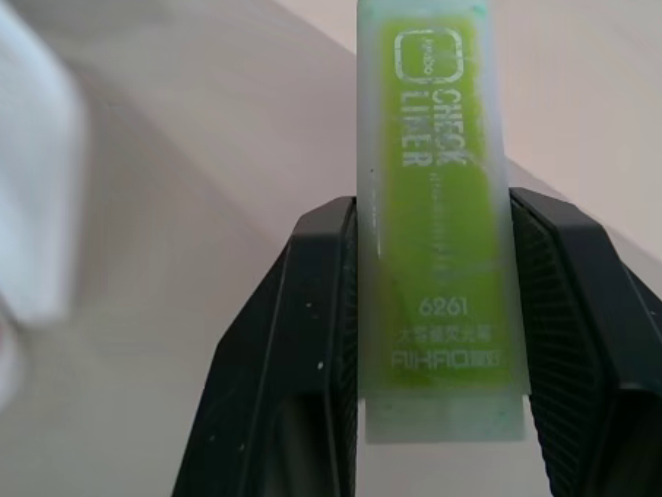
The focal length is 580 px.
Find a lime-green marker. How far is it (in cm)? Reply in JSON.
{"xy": [436, 195], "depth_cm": 8.6}
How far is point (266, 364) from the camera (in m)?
0.061
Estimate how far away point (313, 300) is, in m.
0.066
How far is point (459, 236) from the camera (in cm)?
8.4
